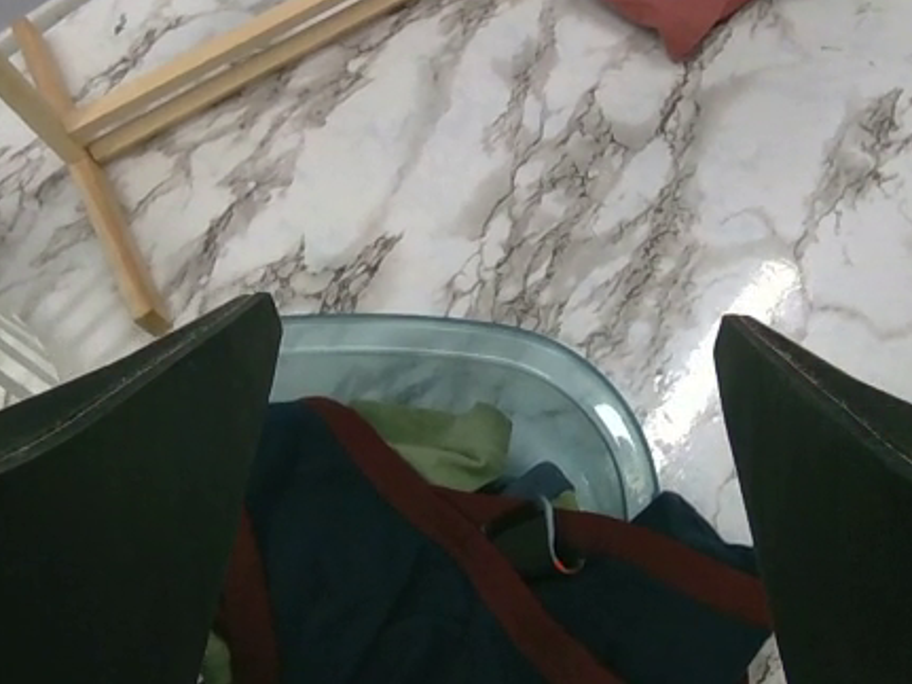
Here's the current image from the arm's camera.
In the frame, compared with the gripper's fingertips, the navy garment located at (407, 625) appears lower.
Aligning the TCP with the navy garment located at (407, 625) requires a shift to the left.
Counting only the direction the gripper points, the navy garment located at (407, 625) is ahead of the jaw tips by 6 millimetres.
